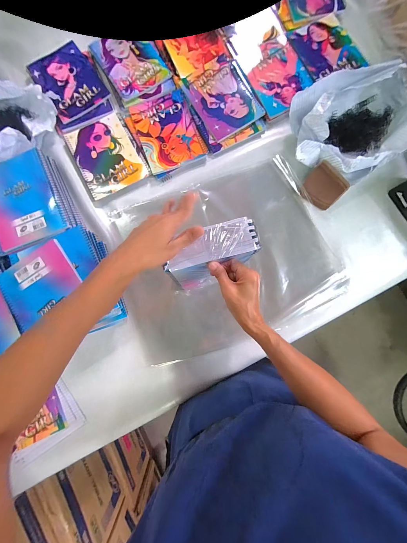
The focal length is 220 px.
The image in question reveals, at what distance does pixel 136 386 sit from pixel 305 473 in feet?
1.32

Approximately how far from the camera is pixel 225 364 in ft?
1.64

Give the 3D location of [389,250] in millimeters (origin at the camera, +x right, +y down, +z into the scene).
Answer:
(464, -52, 546)

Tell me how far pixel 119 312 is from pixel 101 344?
0.320 feet

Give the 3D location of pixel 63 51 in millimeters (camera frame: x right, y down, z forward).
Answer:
(-385, -604, 603)

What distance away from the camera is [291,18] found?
61.8 centimetres

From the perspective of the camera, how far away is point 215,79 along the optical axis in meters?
0.59

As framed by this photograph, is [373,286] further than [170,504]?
Yes

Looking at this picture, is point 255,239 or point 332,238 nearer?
point 255,239

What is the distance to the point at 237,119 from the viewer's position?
576 millimetres

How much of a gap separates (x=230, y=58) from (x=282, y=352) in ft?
2.44

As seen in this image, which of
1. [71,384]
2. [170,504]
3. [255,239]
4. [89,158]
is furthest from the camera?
[89,158]

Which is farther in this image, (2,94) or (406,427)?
(406,427)

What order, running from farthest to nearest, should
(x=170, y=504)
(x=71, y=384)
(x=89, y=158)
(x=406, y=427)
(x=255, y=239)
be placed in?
(x=406, y=427) > (x=89, y=158) > (x=71, y=384) > (x=255, y=239) > (x=170, y=504)

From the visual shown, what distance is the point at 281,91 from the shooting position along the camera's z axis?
58.7 cm

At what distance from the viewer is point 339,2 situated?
624 mm

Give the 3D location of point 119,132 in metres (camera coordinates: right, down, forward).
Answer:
(-0.220, -0.362, 0.571)

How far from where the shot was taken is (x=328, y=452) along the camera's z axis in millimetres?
205

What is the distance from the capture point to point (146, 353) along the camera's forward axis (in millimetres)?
513

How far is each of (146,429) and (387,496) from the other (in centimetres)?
139.2

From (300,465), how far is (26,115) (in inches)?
34.67

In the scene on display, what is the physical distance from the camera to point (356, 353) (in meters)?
1.36

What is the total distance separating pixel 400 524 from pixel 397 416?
5.496 ft
